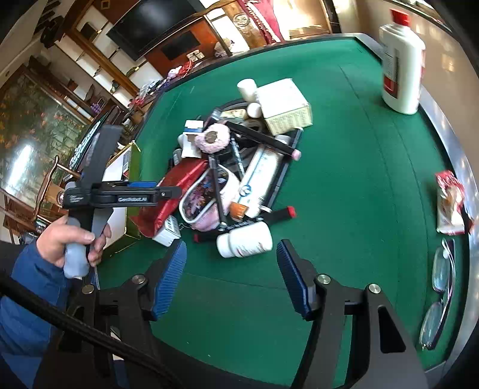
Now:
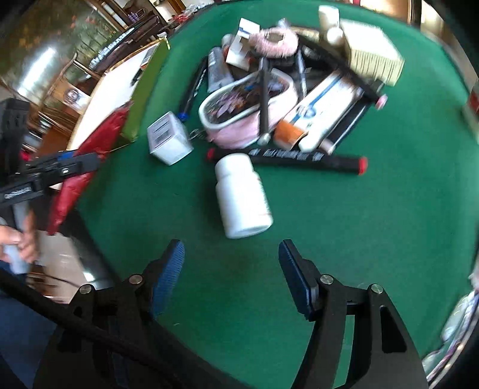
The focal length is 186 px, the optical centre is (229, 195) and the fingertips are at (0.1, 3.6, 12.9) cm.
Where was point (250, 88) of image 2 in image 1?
[206, 185]
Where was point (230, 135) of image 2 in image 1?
[203, 222]
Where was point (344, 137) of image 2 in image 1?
[276, 195]
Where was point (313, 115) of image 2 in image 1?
[249, 192]
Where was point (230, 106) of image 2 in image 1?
[197, 203]
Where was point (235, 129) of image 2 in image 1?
[205, 218]
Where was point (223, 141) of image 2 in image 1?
[201, 228]
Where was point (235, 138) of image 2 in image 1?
[207, 223]
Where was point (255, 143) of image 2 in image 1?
[220, 225]
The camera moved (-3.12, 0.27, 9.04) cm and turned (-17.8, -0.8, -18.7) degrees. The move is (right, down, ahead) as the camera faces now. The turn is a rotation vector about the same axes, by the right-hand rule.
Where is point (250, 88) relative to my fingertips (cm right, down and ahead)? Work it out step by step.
Same point in image 1: (206, 185)
Lens distortion: too large to triangulate
Depth ~ 15.8 cm
Right of the camera ~ 2.0 cm
Down from the camera ~ -10.5 cm
From the fingertips = (right, down, depth) - fingertips = (2.0, -10.5, 15.8) - (0.1, 3.6, 12.9) = (1.9, -14.1, 2.9) cm
Between the fingers? no
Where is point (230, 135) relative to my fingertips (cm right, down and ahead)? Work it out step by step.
Same point in image 1: (203, 222)
Lens distortion: small
Corrected for the turn = (203, 222) rotated by (17.8, 0.8, 18.7) degrees = (207, 155)
Parallax in x = 207 - 230 = -23 px
Pixels from centre = 207 - 229 = -22 px
Depth = (focal length * move right - pixels from centre * move ahead) / parallax = (186 * (-3.12) - (-22) * 9.04) / (-23) = (-580.32 - (-198.88)) / (-23) = -381.44 / (-23) = 16.6 cm
Right of the camera ~ 0.0 cm
Down from the camera ~ -5.6 cm
From the fingertips = (right, down, depth) - fingertips = (0.0, -5.6, 16.6) - (0.1, 3.6, 12.9) = (-0.1, -9.2, 3.7) cm
Between the fingers? no
